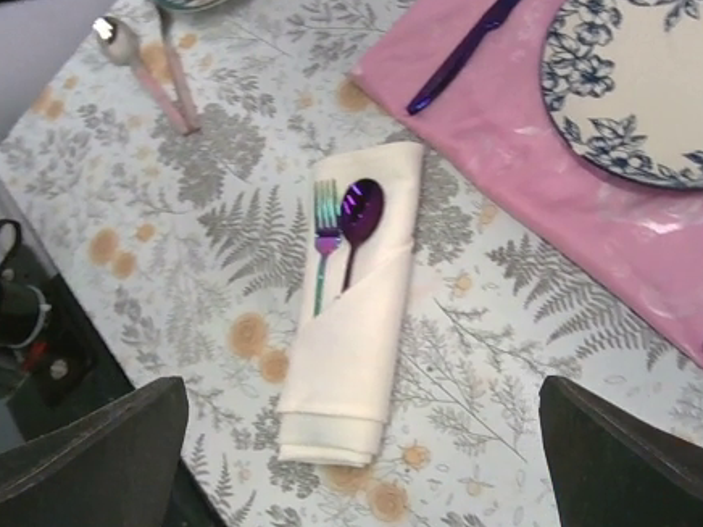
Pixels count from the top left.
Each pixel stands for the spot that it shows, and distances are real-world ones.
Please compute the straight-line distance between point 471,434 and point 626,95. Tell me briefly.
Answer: Point 471,434 and point 626,95 are 26.9cm apart.
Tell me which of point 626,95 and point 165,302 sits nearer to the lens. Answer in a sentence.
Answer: Of point 626,95 and point 165,302, nearest the camera position is point 626,95.
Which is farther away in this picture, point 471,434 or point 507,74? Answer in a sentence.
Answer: Checking point 471,434 against point 507,74, the farther from the camera turns out to be point 507,74.
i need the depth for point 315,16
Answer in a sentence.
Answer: Relative to the camera, point 315,16 sits at a depth of 63.3cm.
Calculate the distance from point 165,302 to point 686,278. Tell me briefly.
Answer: The distance separating point 165,302 and point 686,278 is roughly 43.8cm.
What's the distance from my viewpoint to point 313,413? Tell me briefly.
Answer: The distance from the camera to point 313,413 is 45.7cm.
